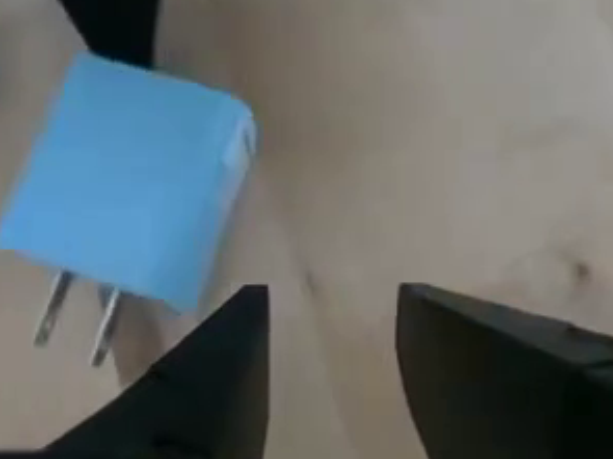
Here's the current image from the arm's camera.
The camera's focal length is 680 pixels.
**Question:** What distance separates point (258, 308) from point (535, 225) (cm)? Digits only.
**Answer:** 8.3

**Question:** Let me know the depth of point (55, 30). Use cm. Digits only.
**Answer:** 16.6

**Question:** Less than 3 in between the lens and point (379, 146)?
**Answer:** No.

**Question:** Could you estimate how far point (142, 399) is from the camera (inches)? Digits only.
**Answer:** 2.6

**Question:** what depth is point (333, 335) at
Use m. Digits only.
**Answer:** 0.148

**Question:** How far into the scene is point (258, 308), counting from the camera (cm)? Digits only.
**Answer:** 9.4

